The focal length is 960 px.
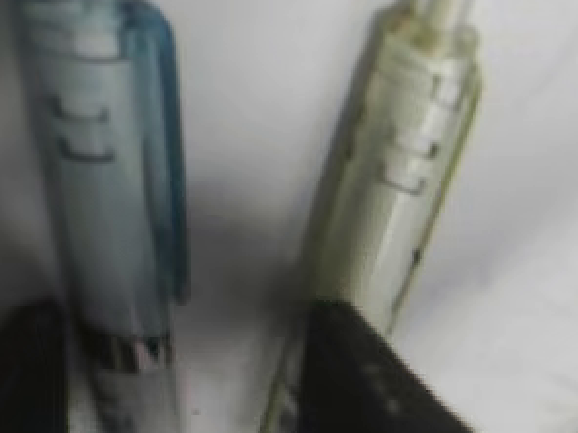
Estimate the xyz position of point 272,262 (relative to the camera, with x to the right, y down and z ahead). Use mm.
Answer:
(-2, 6, 122)

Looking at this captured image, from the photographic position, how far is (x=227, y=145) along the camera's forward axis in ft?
0.357

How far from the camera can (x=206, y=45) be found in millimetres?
100

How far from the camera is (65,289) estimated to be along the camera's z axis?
11.1 cm

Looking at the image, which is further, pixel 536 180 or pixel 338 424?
pixel 536 180

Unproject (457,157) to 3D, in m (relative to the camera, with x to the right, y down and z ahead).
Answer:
(0.020, -0.007, 0.118)

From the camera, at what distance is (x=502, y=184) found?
130 millimetres

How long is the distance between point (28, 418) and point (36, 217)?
2.4 centimetres

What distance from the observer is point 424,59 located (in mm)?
104

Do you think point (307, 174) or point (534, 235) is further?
point (534, 235)

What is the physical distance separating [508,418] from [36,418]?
93mm

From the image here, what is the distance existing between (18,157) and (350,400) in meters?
0.042

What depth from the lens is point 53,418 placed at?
96mm

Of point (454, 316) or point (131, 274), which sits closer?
point (131, 274)

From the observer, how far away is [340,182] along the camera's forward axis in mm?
115

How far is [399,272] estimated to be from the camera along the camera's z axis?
12.2cm

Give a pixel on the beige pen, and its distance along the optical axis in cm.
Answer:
(395,153), 11.0 cm

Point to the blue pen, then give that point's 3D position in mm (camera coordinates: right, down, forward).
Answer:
[106,248], at (-19, 3, 100)

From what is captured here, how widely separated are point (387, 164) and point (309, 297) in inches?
0.90
